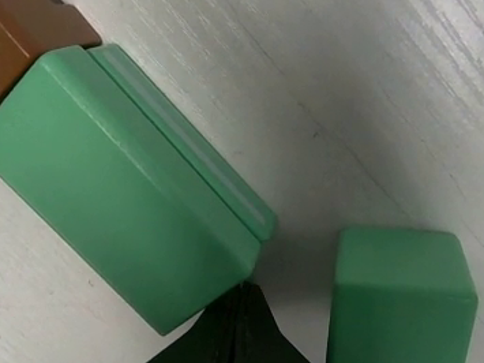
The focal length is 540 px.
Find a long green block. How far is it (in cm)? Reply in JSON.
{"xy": [405, 296], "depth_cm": 11.0}
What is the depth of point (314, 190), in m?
0.13
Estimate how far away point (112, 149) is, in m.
0.11
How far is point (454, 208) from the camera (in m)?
0.13
